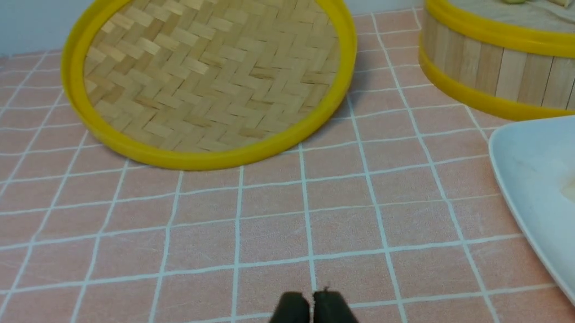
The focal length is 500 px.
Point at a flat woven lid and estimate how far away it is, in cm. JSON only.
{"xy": [210, 77], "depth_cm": 46.3}
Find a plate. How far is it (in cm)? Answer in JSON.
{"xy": [540, 181], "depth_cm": 33.5}
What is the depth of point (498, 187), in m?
0.345
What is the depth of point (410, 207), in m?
0.337
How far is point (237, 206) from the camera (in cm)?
35.6
